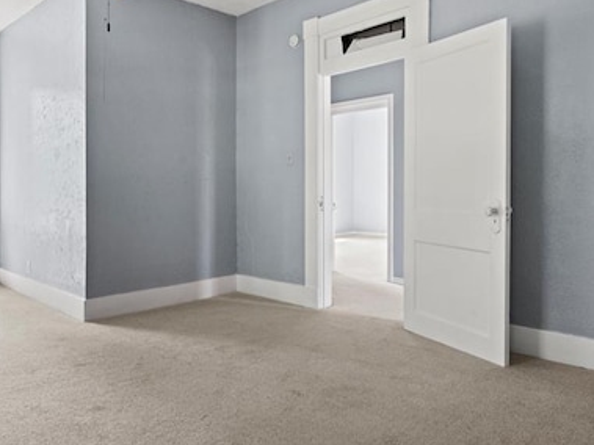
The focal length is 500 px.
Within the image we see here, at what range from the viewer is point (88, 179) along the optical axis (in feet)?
12.6

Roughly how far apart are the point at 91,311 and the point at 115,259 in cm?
46

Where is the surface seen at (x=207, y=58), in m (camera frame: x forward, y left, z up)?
(4.74, 0.88, 1.60)

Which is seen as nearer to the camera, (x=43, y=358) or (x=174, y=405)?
(x=174, y=405)

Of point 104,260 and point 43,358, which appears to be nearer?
point 43,358

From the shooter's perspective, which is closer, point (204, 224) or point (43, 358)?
point (43, 358)

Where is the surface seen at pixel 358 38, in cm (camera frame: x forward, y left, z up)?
(417, -49, 153)

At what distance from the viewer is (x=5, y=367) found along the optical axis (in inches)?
109

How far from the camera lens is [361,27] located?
4.07m

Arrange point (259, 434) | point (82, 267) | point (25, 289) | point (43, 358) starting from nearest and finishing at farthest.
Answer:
point (259, 434) → point (43, 358) → point (82, 267) → point (25, 289)

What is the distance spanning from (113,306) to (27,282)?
1295 mm

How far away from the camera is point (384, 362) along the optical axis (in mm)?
3081

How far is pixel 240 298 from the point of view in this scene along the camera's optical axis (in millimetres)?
4734

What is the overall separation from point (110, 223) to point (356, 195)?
7.90 meters

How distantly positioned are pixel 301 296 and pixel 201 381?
196 centimetres

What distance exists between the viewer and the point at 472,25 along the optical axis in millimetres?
3455

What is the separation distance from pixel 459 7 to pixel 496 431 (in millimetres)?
2678

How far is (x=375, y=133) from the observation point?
36.6 feet

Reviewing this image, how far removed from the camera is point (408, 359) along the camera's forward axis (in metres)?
3.16

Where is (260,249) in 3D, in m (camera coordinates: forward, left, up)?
(4.89, 0.37, -0.26)

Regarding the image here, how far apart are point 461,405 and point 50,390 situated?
80.1 inches

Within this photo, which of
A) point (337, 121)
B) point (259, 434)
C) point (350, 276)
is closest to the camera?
point (259, 434)

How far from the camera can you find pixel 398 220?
5.91 metres
